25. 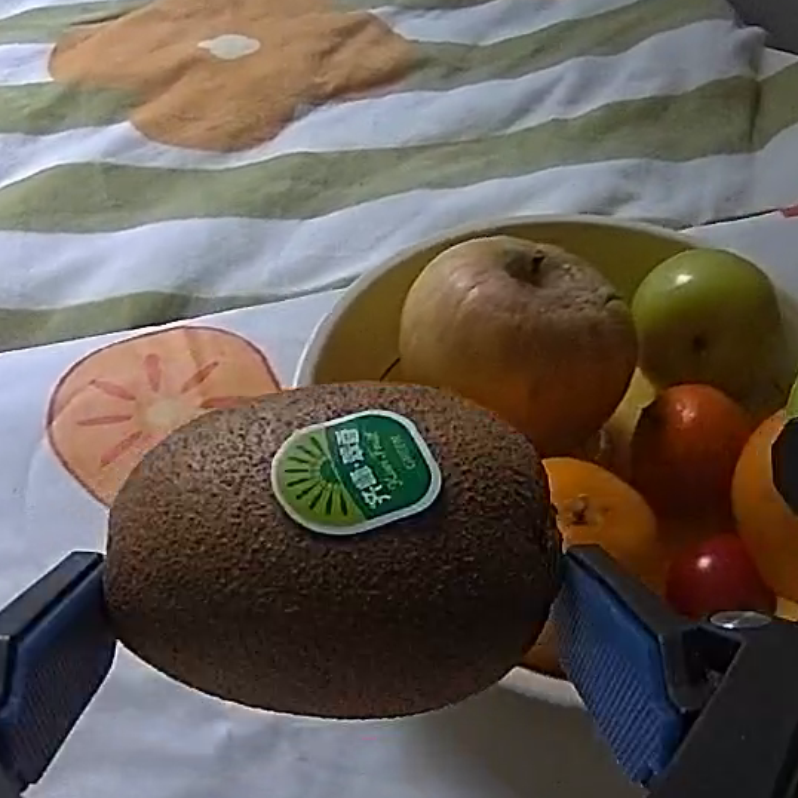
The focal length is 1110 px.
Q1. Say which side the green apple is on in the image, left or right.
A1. right

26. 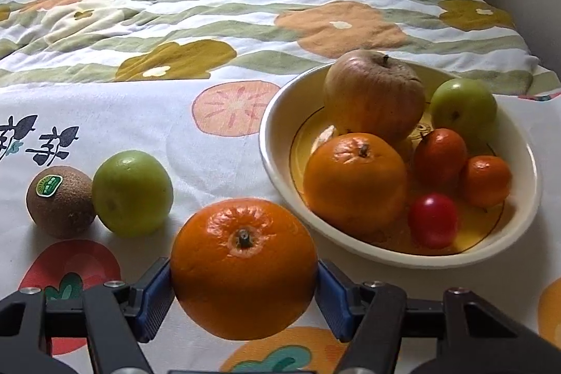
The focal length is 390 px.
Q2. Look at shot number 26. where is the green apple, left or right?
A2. left

